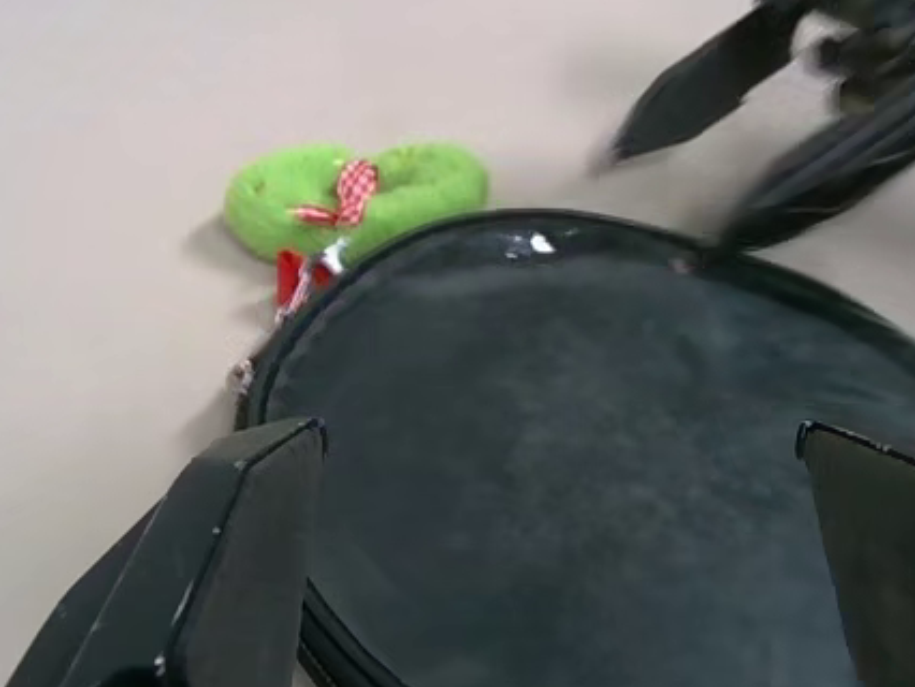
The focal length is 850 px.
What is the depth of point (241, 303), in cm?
25.5
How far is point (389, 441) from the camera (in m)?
0.20
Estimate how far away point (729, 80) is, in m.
0.28
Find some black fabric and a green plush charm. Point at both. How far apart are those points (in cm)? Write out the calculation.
Black fabric: pixel (570, 544), depth ≈ 19.0 cm
Green plush charm: pixel (308, 200), depth ≈ 26.6 cm
Offset in the image plane ≈ 11.9 cm
Depth offset = 26.6 - 19.0 = 7.6 cm
Straight-line distance = sqrt(offset in the image plane^2 + depth offset^2) = sqrt(11.9^2 + 7.6^2) = 14.1 cm
